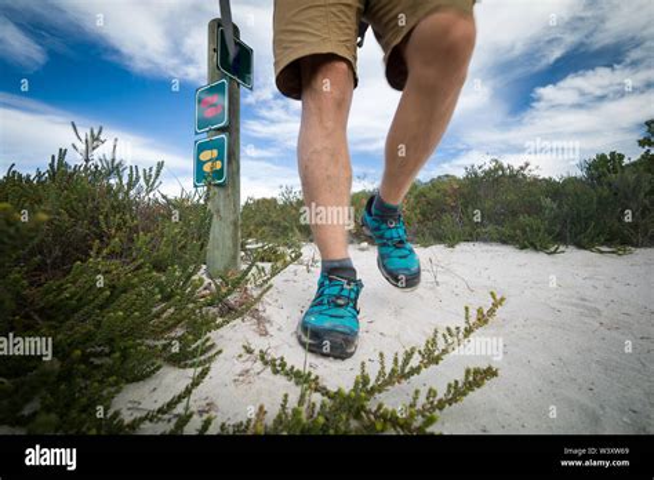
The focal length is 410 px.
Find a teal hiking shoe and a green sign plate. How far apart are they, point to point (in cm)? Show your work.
Teal hiking shoe: pixel (392, 248), depth: about 101.6 cm
Green sign plate: pixel (211, 160), depth: about 109.6 cm
Offset across the image: about 52.0 cm
Depth offset = 109.6 - 101.6 = 8.0 cm
Distance = sqrt(offset across the image^2 + depth offset^2) = sqrt(52.0^2 + 8.0^2) = 52.6 cm
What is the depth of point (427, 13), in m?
0.798
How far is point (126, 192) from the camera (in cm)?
110.5
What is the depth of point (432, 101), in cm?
85.4
